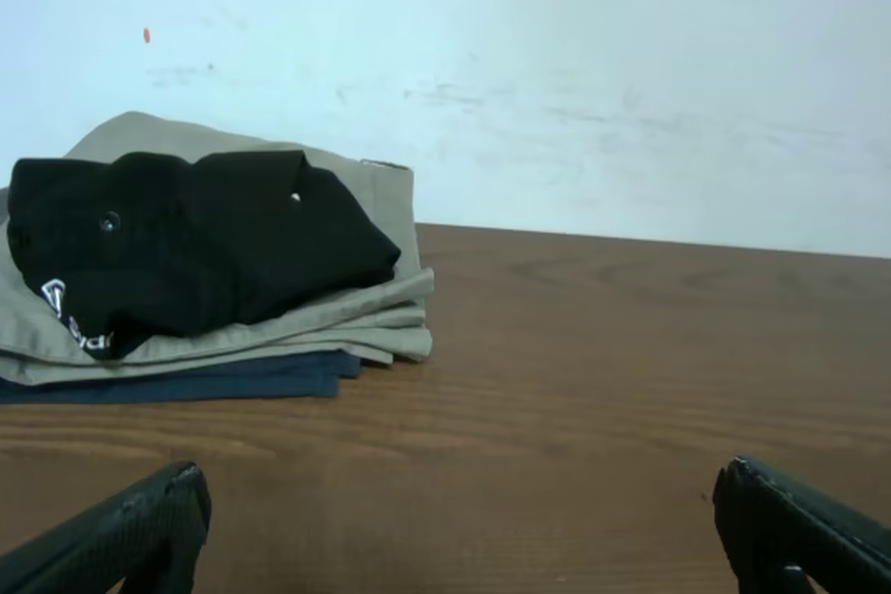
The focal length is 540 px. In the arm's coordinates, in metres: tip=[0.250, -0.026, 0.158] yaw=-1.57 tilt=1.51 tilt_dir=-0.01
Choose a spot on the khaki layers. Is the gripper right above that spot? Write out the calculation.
Khaki layers: at (312, 322)
Going straight down, the gripper lands: below the image
Error right in the image ≈ -0.080 m
Error up in the image ≈ 0.225 m
Image right, in the arm's axes = (cos(yaw), sin(yaw)) = (cos(-1.57), sin(-1.57)) = (0.001, -1.000)
Image up, in the arm's axes = (-sin(yaw), cos(yaw)) = (1.000, 0.001)
Move = error right · image right + error up · image up = -0.080 · (0.001, -1.000) + 0.225 · (1.000, 0.001) = (0.225, 0.080) m
New position = tip + move = (0.250, -0.026) + (0.225, 0.080) = (0.475, 0.054) m
Distance to move = √(0.225² + 0.080²) = 0.239 m
Lined up (within 0.02 m)? 0.239 ≥ 0.02, so no
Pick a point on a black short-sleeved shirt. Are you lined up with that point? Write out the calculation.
Black short-sleeved shirt: at (197, 240)
Going straight down, the gripper lands: below the image
Error right in the image ≈ -0.161 m
Error up in the image ≈ 0.248 m
Image right, in the arm's axes = (cos(yaw), sin(yaw)) = (cos(-1.57), sin(-1.57)) = (0.001, -1.000)
Image up, in the arm's axes = (-sin(yaw), cos(yaw)) = (1.000, 0.001)
Move = error right · image right + error up · image up = -0.161 · (0.001, -1.000) + 0.248 · (1.000, 0.001) = (0.248, 0.161) m
New position = tip + move = (0.250, -0.026) + (0.248, 0.161) = (0.498, 0.135) m
Distance to move = √(0.248² + 0.161²) = 0.296 m
Lined up (within 0.02 m)? 0.296 ≥ 0.02, so no
